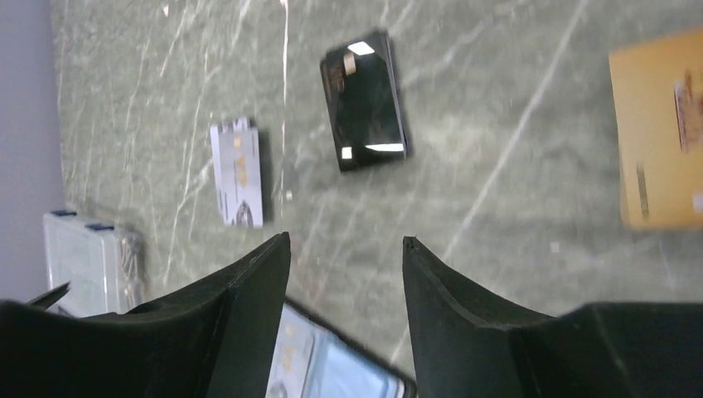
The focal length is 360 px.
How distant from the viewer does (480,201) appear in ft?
0.72

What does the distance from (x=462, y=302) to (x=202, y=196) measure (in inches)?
13.84

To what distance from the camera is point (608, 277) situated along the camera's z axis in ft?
0.61

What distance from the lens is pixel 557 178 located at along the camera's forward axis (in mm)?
196

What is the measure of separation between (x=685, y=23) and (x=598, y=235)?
0.343 ft

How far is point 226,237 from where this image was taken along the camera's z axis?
0.36 m

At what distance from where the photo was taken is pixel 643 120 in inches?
6.55

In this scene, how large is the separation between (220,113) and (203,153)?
0.162ft

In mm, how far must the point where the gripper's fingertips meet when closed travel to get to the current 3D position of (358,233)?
123

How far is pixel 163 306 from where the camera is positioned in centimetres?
7.4

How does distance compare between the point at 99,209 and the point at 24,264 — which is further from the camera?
the point at 24,264

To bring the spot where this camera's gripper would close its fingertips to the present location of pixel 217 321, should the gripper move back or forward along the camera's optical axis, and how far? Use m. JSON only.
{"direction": "back", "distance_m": 0.076}

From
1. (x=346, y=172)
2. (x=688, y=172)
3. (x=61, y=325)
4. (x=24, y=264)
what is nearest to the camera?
(x=61, y=325)

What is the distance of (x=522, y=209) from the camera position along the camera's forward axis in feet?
0.68

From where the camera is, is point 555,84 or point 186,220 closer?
point 555,84

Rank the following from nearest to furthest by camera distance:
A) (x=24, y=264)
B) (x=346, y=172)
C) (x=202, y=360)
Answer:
1. (x=202, y=360)
2. (x=346, y=172)
3. (x=24, y=264)

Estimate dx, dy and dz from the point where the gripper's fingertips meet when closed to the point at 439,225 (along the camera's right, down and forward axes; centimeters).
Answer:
(5.9, -0.1, 8.6)

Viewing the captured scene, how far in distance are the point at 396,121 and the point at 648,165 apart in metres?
0.14

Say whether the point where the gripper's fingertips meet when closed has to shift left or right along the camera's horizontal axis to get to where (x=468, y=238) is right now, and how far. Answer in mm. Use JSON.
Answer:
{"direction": "right", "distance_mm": 75}

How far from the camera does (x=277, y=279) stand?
12.5 cm

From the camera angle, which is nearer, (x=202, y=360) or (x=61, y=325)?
(x=61, y=325)

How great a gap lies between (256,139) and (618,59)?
253 mm

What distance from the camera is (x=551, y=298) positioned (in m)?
0.20

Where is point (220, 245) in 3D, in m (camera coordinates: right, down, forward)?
(-0.140, 0.050, 0.367)

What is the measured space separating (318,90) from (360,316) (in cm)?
17.8

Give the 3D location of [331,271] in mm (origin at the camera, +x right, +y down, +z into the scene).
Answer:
(-22, 60, 290)

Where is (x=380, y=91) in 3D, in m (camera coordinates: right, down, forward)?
(0.015, -0.071, 0.243)
